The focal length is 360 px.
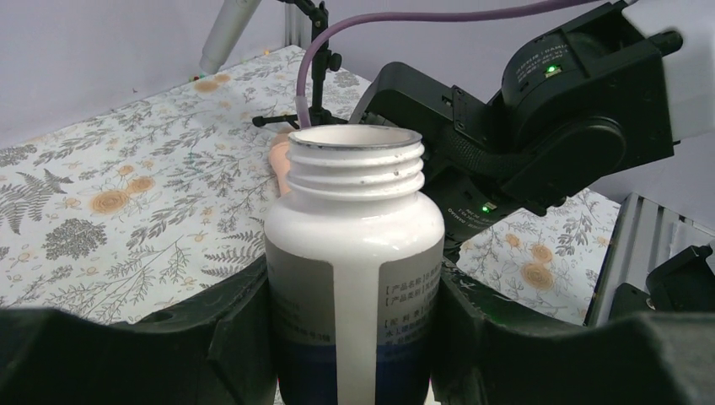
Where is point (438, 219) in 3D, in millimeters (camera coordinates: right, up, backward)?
(20, -3, -93)

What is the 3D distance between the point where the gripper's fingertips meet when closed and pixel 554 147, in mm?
105

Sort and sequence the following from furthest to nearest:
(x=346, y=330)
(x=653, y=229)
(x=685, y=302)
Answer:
1. (x=653, y=229)
2. (x=685, y=302)
3. (x=346, y=330)

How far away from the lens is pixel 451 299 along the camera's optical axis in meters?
0.093

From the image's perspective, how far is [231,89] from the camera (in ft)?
2.119

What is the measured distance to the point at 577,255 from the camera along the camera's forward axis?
1.560 feet

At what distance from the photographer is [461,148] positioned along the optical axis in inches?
7.77

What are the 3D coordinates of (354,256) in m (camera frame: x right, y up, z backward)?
(-0.001, -0.011, -0.079)

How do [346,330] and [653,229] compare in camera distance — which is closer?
[346,330]

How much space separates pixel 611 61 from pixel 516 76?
4.8 cm

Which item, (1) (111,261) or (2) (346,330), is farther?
(1) (111,261)

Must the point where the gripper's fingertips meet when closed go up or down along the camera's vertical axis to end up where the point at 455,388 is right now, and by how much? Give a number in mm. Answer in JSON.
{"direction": "down", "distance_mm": 26}

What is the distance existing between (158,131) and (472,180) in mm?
503

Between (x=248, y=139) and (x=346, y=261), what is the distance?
20.29 inches

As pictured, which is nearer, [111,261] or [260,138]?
[111,261]

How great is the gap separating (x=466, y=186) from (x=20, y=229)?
0.475 m

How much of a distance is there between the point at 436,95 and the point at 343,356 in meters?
0.160

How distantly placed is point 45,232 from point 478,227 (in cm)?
45.4

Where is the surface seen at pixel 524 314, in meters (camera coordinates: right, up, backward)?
(0.036, -0.023, -0.078)

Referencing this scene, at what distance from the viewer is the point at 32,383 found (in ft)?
0.119

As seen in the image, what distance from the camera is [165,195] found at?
17.95 inches

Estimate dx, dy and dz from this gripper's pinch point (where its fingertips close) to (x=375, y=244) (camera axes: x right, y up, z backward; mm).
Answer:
(6, 10, 69)

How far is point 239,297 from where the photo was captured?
0.293ft

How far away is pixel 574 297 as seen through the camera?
1.404 ft

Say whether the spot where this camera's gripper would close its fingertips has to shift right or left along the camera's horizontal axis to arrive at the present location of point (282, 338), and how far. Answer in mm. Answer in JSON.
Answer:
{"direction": "left", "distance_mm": 18}

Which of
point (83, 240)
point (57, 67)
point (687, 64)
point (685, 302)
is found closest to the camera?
point (687, 64)

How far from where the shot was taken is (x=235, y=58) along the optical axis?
0.735 metres
